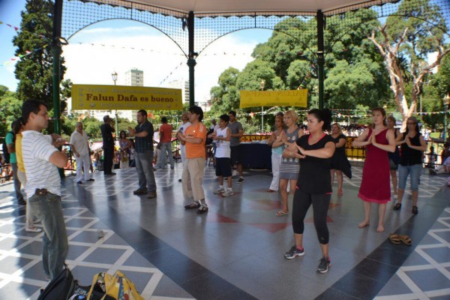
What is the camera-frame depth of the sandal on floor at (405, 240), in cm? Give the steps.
Edges: (400, 240), (411, 240)
True size across the line of sight ≈ 15.2 cm
Size in pixels = 411 − 400 = 11 px
Focal length ≈ 320 px
Distance from the camera = focal length × true size / size in pixels = 320 × 15.2 / 11 = 442.2 cm
